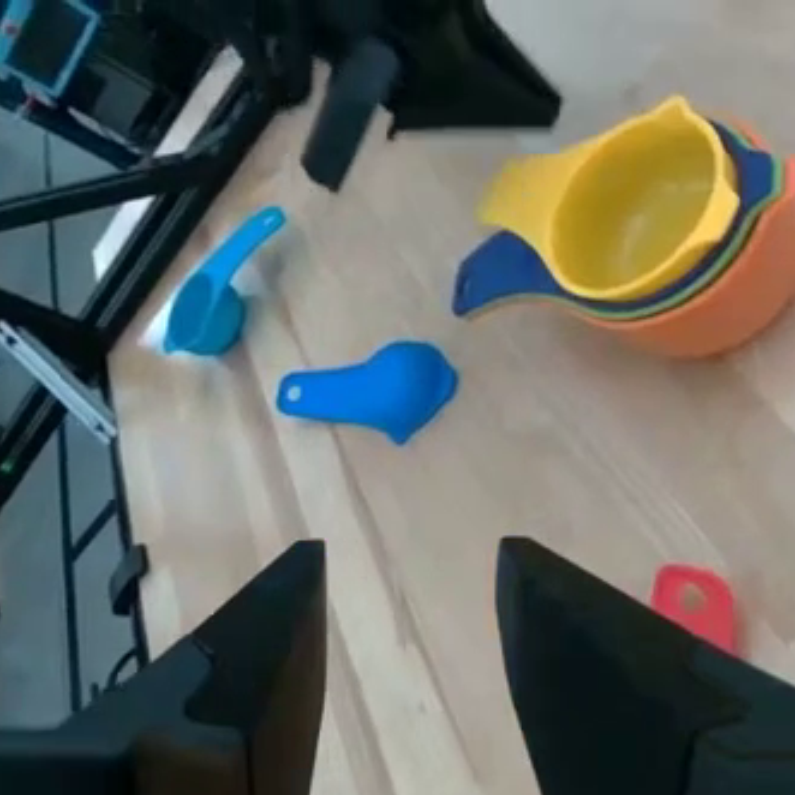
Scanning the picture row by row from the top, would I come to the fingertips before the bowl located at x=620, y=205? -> No.
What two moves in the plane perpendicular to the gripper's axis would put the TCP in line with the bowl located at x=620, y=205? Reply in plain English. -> 103 millimeters to the right and 34 millimeters up, then it's aligned.
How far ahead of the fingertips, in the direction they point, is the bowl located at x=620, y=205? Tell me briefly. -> The bowl located at x=620, y=205: 223 millimeters.
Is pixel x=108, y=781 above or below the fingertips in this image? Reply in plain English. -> Pixel x=108, y=781 appears below the fingertips in the image.
